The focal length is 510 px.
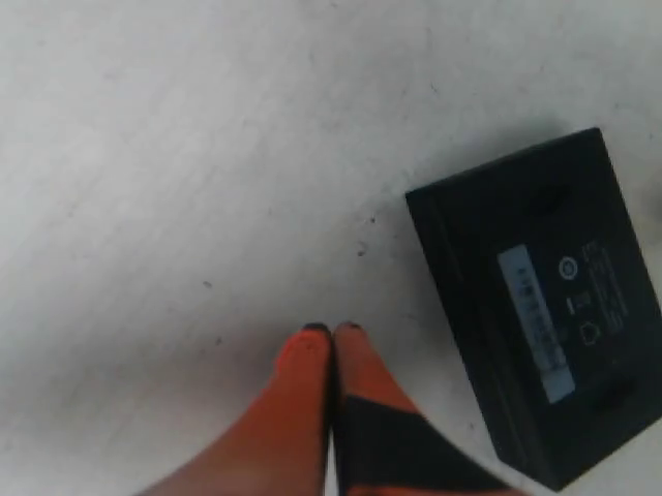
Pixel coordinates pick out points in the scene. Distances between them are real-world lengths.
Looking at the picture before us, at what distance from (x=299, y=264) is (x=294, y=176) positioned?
2.3 cm

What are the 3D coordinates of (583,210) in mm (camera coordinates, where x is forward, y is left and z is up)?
(132, -66, 4)

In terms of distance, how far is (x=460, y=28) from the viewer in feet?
0.504

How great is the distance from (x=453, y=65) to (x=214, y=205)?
8.2 cm

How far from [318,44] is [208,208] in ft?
0.176

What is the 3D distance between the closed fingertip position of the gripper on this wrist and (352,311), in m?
0.018

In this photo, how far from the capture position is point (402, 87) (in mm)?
146

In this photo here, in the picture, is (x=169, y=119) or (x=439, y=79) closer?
(x=169, y=119)

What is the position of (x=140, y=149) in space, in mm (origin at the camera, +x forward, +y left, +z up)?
(121, 45, 18)

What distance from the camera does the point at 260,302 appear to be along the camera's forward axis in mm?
127

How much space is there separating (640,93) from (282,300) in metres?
0.142

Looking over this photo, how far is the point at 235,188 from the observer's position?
0.127 m

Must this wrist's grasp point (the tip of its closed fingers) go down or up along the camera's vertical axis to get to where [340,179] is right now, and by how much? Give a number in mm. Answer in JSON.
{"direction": "up", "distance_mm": 44}

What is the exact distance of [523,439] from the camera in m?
0.130

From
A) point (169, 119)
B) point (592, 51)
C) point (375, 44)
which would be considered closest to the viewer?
point (169, 119)

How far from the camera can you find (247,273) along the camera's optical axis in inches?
4.98

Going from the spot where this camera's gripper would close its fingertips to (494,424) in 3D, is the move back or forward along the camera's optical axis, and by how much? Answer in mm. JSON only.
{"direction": "forward", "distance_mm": 20}

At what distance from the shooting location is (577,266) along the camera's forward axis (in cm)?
13.1

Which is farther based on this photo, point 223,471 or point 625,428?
point 625,428

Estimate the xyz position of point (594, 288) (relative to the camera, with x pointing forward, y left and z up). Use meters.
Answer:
(0.132, -0.068, -0.016)

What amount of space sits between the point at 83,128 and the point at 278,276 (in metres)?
0.057

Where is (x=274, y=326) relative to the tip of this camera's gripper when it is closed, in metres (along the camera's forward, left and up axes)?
(0.008, 0.015, 0.007)

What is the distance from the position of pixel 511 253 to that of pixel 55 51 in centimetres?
11.7

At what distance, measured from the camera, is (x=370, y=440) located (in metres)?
0.072

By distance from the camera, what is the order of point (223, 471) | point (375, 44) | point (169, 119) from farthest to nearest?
point (375, 44)
point (169, 119)
point (223, 471)

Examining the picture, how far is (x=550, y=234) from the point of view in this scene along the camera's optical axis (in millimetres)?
129

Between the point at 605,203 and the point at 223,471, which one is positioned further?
the point at 605,203
